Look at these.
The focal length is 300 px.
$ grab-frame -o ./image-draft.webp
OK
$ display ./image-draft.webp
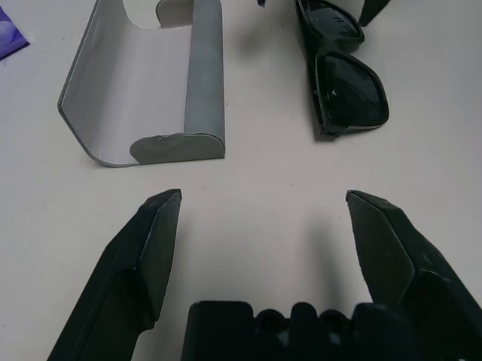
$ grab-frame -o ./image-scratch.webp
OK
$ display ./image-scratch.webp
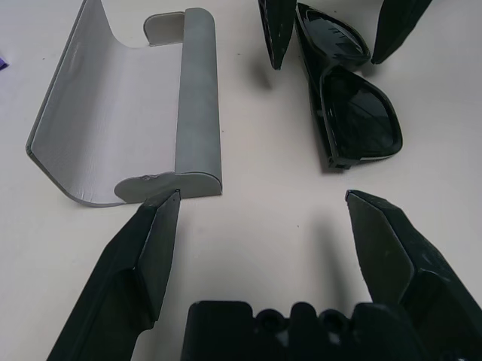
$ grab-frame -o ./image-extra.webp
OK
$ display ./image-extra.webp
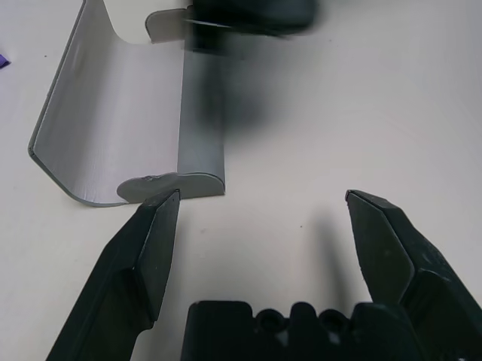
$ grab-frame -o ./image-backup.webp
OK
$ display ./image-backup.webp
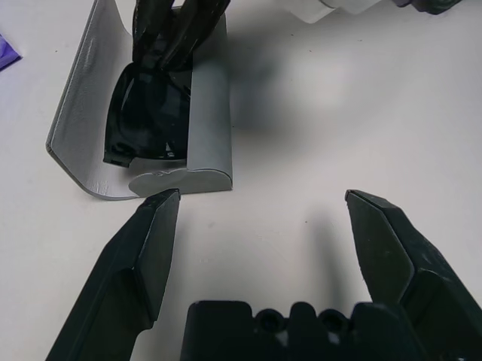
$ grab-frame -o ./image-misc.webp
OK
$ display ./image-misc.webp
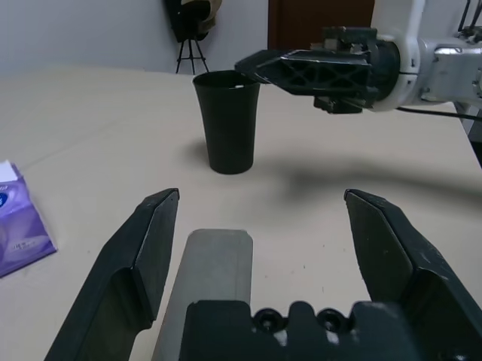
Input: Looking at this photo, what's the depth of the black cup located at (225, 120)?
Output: 0.340 metres from the camera.
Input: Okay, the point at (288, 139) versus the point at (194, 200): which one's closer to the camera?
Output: That would be the point at (194, 200).
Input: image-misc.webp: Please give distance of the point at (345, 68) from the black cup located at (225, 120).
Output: Looks like 0.143 metres.
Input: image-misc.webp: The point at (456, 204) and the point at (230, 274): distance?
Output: 0.267 metres or so.
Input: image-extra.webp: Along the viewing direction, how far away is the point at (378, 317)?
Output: I'd estimate 0.059 metres.
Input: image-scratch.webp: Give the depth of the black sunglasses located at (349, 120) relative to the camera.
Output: About 0.172 metres from the camera.
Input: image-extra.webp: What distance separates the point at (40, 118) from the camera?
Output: Approximately 0.141 metres.
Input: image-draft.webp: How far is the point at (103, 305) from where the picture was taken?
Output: The depth is 0.068 metres.
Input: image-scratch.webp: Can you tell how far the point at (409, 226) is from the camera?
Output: About 0.090 metres.
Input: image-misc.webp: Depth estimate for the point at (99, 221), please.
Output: It's 0.315 metres away.
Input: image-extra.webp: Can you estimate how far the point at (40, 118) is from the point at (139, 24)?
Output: ~0.163 metres
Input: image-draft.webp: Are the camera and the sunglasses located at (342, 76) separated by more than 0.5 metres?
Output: No.
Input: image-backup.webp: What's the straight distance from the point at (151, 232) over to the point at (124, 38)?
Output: Estimated: 0.209 metres.
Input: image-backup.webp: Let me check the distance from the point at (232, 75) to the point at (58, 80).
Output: They're about 0.142 metres apart.
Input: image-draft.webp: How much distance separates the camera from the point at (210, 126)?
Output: Approximately 0.175 metres.
